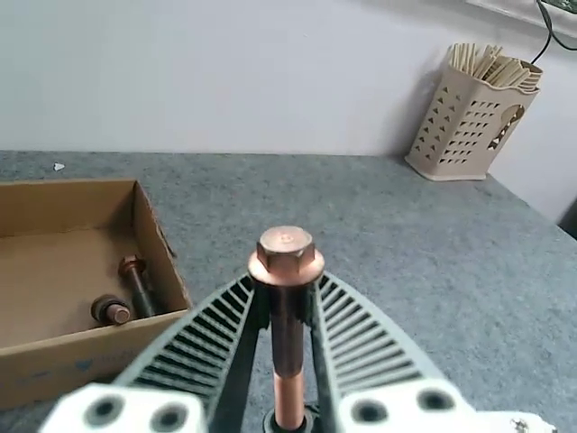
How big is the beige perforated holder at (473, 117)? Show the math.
Physical size ≈ 15.9 cm
Edges: (446, 180), (490, 85)
Size in the image = sqrt((490 - 446)^2 + (180 - 85)^2) = 105 px
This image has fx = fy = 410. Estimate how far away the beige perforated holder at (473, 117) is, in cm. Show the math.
Distance from the camera = focal length * physical size / size in the image = 410 * 15.9 / 105 = 62.1 cm
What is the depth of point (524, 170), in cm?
91.7
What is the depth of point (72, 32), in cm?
36.7
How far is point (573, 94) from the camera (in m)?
0.820
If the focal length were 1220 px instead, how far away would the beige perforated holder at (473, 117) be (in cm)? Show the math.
Distance from the camera = focal length * physical size / size in the image = 1220 * 15.9 / 105 = 184.7 cm
